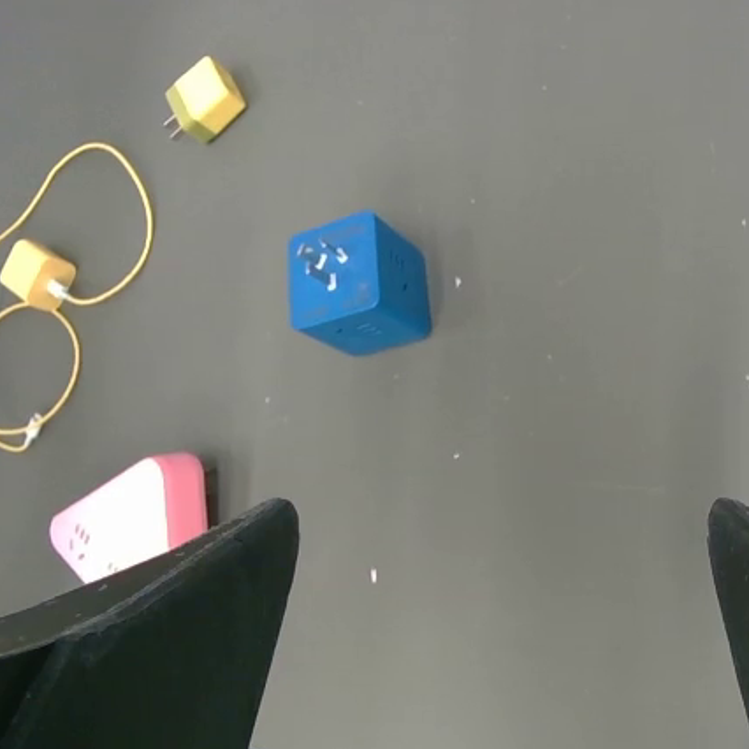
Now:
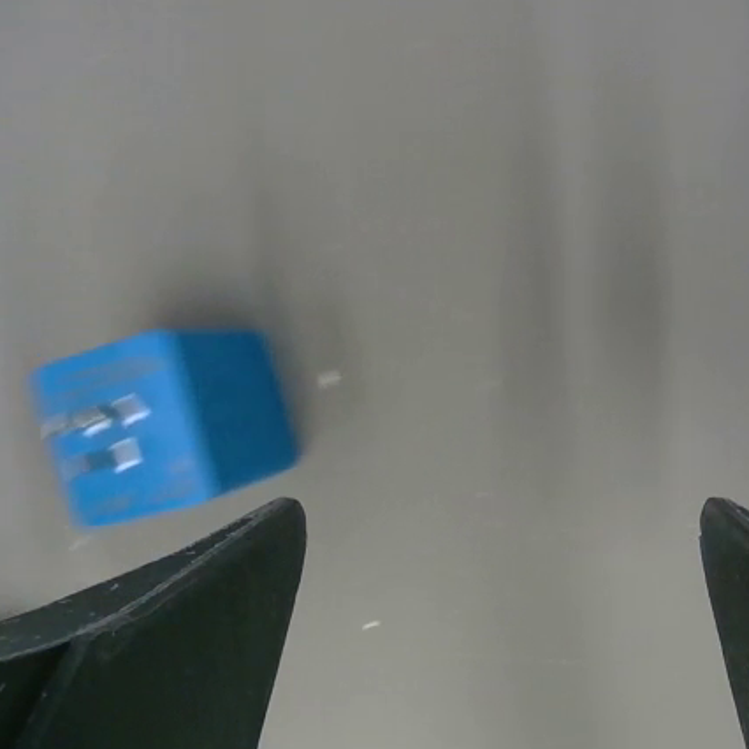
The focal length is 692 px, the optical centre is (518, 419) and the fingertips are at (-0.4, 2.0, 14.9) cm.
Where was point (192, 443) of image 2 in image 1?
[370, 273]
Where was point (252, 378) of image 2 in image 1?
[410, 268]
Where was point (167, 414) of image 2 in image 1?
[358, 258]
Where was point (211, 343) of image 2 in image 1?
[392, 234]
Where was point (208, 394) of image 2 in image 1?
[384, 255]
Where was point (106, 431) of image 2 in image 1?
[321, 267]
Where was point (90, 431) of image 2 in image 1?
[312, 267]
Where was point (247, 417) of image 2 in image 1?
[402, 285]
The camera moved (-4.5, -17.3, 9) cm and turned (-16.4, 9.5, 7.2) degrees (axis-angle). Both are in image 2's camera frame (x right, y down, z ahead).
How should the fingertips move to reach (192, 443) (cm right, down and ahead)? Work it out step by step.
Same point in image 1: (370, 273)
Lens distortion: small
With the camera's turn undone = (370, 273) rotated by (16.4, -9.5, -7.2) degrees = (185, 63)
Shift in y = 63 - 443 = -380 px
Pixels from centre = 63 - 419 = -356 px
Depth = (focal length · move down - pixels from centre · move ahead) / shift = (692 · (-17.3) - (-356) · 9) / (-380) = (-11971.6 - (-3204)) / (-380) = -8767.6 / (-380) = 23.1 cm
Right of the camera = (x - centre x) · depth / focal length = (192 - 518) · 23.1 / 692 = -10.9 cm
Down from the camera = (y - centre y) · depth / focal length = (443 - 419) · 23.1 / 692 = 0.8 cm
From the fingertips = (right, down, depth) - fingertips = (-10.9, 0.8, 23.1) - (-0.4, 2.0, 14.9) = (-10.5, -1.2, 8.2) cm
Is that point where the fingertips would close? no
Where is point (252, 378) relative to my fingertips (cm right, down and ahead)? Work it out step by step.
Same point in image 1: (410, 268)
Lens distortion: small
With the camera's turn undone = (410, 268) rotated by (16.4, -9.5, -7.2) degrees = (233, 53)
Shift in y = 53 - 378 = -325 px
Pixels from centre = 53 - 419 = -366 px
Depth = (focal length · move down - pixels from centre · move ahead) / shift = (692 · (-17.3) - (-366) · 9) / (-325) = (-11971.6 - (-3294)) / (-325) = -8677.6 / (-325) = 26.7 cm
Right of the camera = (x - centre x) · depth / focal length = (252 - 518) · 26.7 / 692 = -10.3 cm
Down from the camera = (y - centre y) · depth / focal length = (378 - 419) · 26.7 / 692 = -1.6 cm
From the fingertips = (right, down, depth) - fingertips = (-10.3, -1.6, 26.7) - (-0.4, 2.0, 14.9) = (-9.9, -3.6, 11.8) cm
Is that point where the fingertips would close? no
